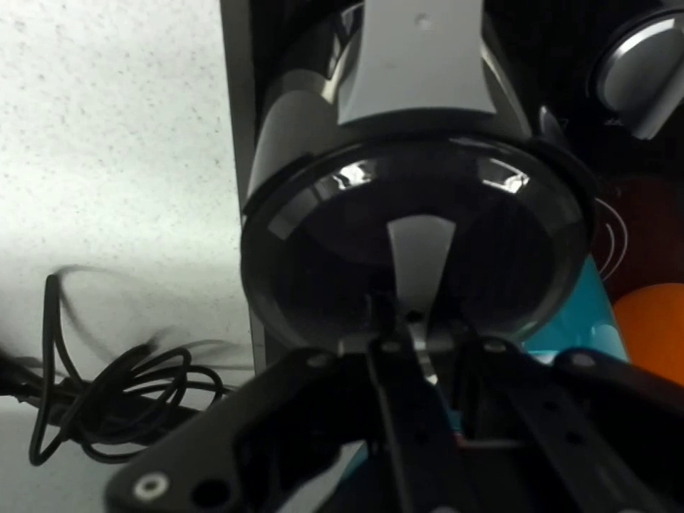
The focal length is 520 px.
[INFO] pixel (213, 117) distance from lens (centimeters): 23
[INFO] pixel (269, 303) vs pixel (229, 33) nearer camera: pixel (269, 303)
[INFO] pixel (645, 323) distance from lens (centimeters): 32
[INFO] closer to viewer pixel (256, 280) vs pixel (637, 286): pixel (256, 280)
[INFO] sensor-to-pixel (392, 120) distance (centimeters): 12
